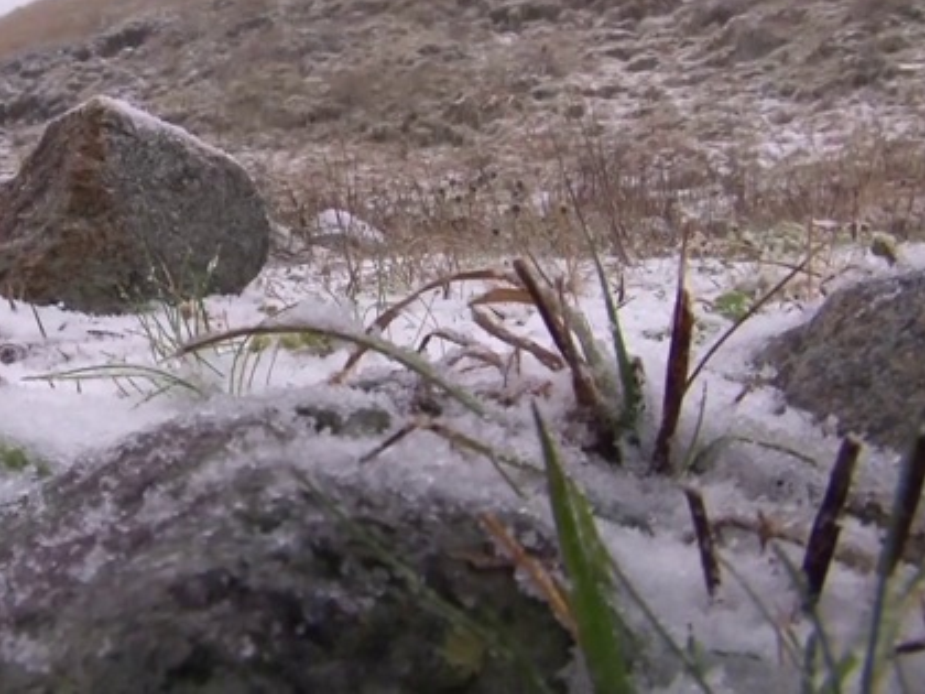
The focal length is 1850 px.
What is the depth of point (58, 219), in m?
1.84
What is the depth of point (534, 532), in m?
0.56
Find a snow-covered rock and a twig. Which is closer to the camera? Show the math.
Snow-covered rock: pixel (111, 217), depth ≈ 184.0 cm
Twig: pixel (829, 521), depth ≈ 51.0 cm
Depths: 51.0 < 184.0
Answer: twig
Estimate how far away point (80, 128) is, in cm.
192.6
